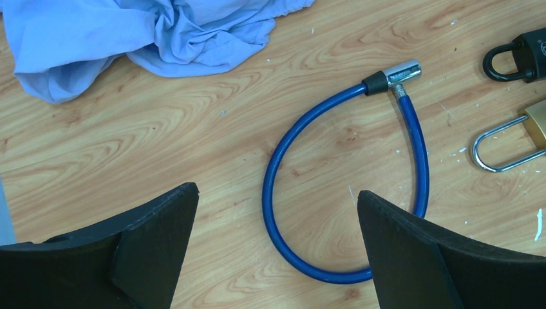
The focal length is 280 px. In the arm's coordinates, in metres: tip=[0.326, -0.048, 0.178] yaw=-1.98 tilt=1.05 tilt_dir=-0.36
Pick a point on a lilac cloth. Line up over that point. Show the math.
Lilac cloth: at (187, 38)
Going straight down, the gripper lands at: (291, 199)
Offset right in the picture ≈ -0.119 m
Offset up in the picture ≈ 0.178 m
Picture right, in the arm's axes = (cos(yaw), sin(yaw)) = (cos(-1.98), sin(-1.98)) = (-0.398, -0.917)
Picture up, in the arm's axes = (-sin(yaw), cos(yaw)) = (0.917, -0.398)
Move = offset right · picture right + offset up · picture up = -0.119 · (-0.398, -0.917) + 0.178 · (0.917, -0.398) = (0.211, 0.038) m
Target = tip + move = (0.326, -0.048) + (0.211, 0.038) = (0.537, -0.010) m
Length of the move = √(0.211² + 0.038²) = 0.214 m
Lined up already (within 0.02 m)? 0.214 ≥ 0.02, so no
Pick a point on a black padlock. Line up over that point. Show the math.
Black padlock: at (528, 45)
Going straight down, the gripper lands at: (291, 199)
Offset right in the picture ≈ 0.250 m
Offset up in the picture ≈ 0.165 m
Picture right, in the arm's axes = (cos(yaw), sin(yaw)) = (cos(-1.98), sin(-1.98)) = (-0.398, -0.917)
Picture up, in the arm's axes = (-sin(yaw), cos(yaw)) = (0.917, -0.398)
Move = offset right · picture right + offset up · picture up = 0.250 · (-0.398, -0.917) + 0.165 · (0.917, -0.398) = (0.052, -0.295) m
Target = tip + move = (0.326, -0.048) + (0.052, -0.295) = (0.378, -0.343) m
Length of the move = √(0.052² + (-0.295)²) = 0.300 m
Lined up already (within 0.02 m)? 0.300 ≥ 0.02, so no
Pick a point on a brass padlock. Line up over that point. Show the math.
Brass padlock: at (533, 114)
Going straight down, the gripper lands at: (291, 199)
Offset right in the picture ≈ 0.255 m
Offset up in the picture ≈ 0.093 m
Picture right, in the arm's axes = (cos(yaw), sin(yaw)) = (cos(-1.98), sin(-1.98)) = (-0.398, -0.917)
Picture up, in the arm's axes = (-sin(yaw), cos(yaw)) = (0.917, -0.398)
Move = offset right · picture right + offset up · picture up = 0.255 · (-0.398, -0.917) + 0.093 · (0.917, -0.398) = (-0.016, -0.271) m
Target = tip + move = (0.326, -0.048) + (-0.016, -0.271) = (0.310, -0.319) m
Length of the move = √((-0.016)² + (-0.271)²) = 0.271 m
Lined up already (within 0.02 m)? 0.271 ≥ 0.02, so no
